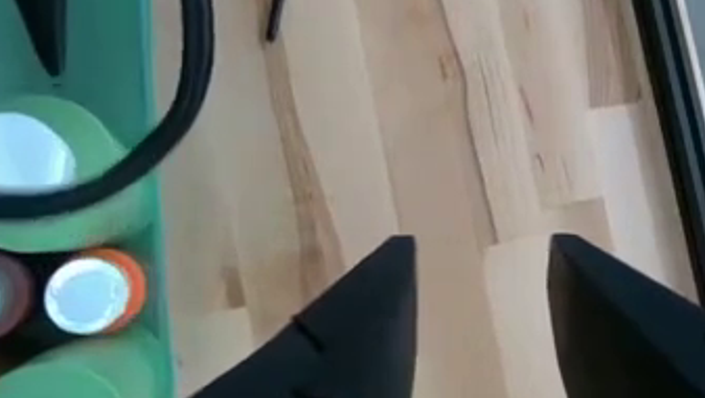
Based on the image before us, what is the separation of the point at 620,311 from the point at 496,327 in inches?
12.74

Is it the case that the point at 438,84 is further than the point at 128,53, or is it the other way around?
the point at 438,84

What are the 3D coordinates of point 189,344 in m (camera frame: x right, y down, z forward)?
(-0.081, 0.072, 0.361)

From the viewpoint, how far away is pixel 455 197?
0.392 m

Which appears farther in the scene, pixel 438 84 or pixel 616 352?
pixel 438 84

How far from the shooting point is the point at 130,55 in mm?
365

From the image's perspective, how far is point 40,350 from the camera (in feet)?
0.942

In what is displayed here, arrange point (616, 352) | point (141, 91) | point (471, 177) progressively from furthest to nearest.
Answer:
point (471, 177)
point (141, 91)
point (616, 352)

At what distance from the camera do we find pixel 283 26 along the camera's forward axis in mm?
381

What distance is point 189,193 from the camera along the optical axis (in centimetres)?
36.6

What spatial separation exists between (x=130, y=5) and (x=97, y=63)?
1.40 inches

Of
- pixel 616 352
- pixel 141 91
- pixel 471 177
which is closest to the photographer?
pixel 616 352

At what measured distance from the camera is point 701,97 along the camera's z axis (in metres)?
0.411

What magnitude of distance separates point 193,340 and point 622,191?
264mm

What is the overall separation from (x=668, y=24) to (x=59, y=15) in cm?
34.7

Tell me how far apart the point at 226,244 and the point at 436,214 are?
115 mm

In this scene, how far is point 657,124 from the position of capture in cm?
42.0

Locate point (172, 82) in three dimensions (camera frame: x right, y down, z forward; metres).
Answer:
(-0.093, -0.062, 0.368)

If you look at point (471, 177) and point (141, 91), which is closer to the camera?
point (141, 91)

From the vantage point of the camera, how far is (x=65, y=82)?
14.12 inches

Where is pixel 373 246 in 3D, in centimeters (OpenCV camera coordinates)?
(1.2, 2.5, 38.1)

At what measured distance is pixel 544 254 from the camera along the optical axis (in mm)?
399

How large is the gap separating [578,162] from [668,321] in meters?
0.353
